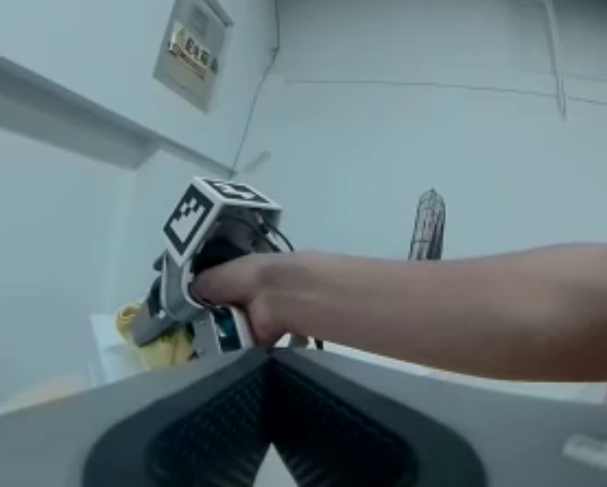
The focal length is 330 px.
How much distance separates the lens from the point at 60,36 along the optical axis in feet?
2.256

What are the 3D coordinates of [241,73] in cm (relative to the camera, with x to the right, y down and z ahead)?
(-34.1, -96.7, 169.1)

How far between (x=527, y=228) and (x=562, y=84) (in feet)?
2.825

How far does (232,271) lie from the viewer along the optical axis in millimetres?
274

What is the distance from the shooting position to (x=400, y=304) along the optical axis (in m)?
0.223

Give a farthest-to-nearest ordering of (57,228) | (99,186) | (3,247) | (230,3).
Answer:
(230,3) → (99,186) → (57,228) → (3,247)

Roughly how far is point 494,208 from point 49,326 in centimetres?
209.4

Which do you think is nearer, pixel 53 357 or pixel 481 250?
pixel 53 357

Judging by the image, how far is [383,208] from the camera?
1.778m

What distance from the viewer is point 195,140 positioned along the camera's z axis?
1.447m

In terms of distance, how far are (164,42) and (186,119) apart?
354 millimetres

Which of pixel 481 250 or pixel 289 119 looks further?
pixel 289 119

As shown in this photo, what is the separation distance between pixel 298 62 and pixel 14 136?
65.76 inches

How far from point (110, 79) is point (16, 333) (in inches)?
37.22

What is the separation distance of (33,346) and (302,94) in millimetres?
1877

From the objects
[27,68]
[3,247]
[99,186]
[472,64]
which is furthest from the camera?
[472,64]

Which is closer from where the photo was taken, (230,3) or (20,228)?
(20,228)

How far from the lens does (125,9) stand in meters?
0.871

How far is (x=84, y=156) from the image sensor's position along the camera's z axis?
1.047 meters

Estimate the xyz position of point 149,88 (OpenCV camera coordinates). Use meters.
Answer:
(-0.589, -0.592, 1.092)

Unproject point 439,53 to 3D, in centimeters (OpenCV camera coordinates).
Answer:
(83.7, -108.9, 170.5)

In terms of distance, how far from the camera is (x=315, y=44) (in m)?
1.877

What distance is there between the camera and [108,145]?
1141 millimetres
